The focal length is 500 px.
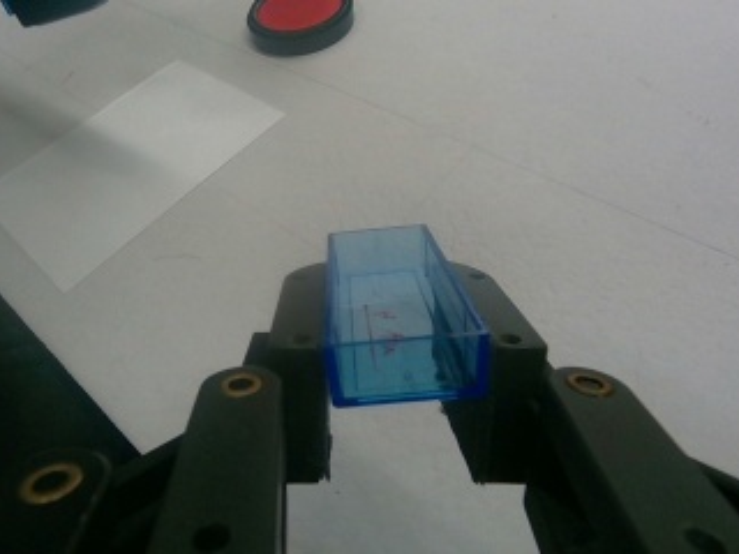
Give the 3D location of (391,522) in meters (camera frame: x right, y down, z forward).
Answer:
(0.007, 0.079, 0.162)

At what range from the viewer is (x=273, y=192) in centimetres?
24.7

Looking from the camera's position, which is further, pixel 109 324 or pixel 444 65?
pixel 444 65

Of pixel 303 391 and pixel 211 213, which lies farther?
pixel 211 213

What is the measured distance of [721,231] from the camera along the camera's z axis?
210mm

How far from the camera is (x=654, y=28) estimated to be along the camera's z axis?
286 millimetres

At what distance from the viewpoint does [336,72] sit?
295 mm

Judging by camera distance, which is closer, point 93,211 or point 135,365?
point 135,365

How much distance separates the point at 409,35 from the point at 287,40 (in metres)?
0.075

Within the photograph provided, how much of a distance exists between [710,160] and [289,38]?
231 mm

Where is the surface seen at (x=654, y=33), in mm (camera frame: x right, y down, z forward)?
(156, -134, 284)

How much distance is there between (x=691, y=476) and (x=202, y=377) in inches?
6.85

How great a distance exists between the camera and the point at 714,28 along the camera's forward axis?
0.280m

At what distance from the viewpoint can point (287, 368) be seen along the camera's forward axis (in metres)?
0.076

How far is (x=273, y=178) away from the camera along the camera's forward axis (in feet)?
0.827

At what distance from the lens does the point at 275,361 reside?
7.6 centimetres

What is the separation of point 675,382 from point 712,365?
1.5 cm

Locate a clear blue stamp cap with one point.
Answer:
(405,315)
